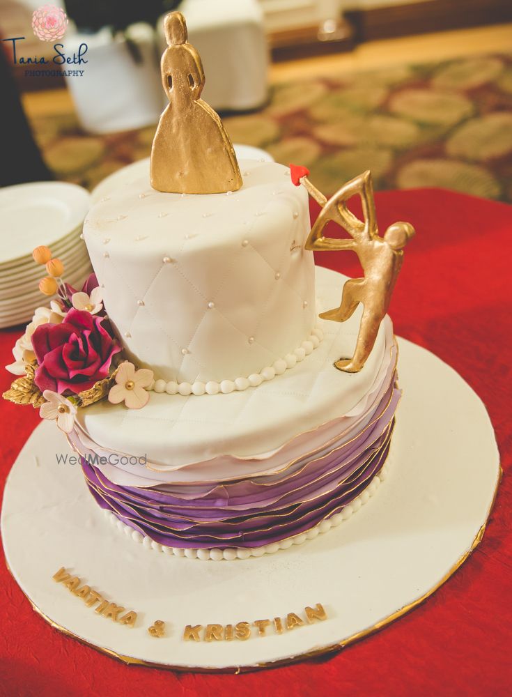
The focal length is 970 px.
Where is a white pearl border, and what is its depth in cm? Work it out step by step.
Pixel: (262, 549)
Edges: (128, 537), (385, 478)
Span in pixels = sqrt((385 - 128)**2 + (537 - 478)**2) = 264 px
Actual span ~ 26.0 cm
Depth = focal length * actual span / span in pixels = 970 * 26.0 / 264 = 95.5 cm
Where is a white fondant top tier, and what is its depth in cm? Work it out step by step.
Pixel: (207, 273)
Edges: (94, 269), (313, 277)
Span in pixels = sqrt((313 - 94)**2 + (277 - 269)**2) = 219 px
Actual span ~ 19.9 cm
Depth = focal length * actual span / span in pixels = 970 * 19.9 / 219 = 88.1 cm
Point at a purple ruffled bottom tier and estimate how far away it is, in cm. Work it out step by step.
Pixel: (257, 494)
Edges: (123, 522), (385, 458)
Span in pixels = sqrt((385 - 123)**2 + (522 - 458)**2) = 270 px
Actual span ~ 25.7 cm
Depth = focal length * actual span / span in pixels = 970 * 25.7 / 270 = 92.3 cm
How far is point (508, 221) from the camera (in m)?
1.381
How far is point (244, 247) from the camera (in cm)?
84.8
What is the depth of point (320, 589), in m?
0.897
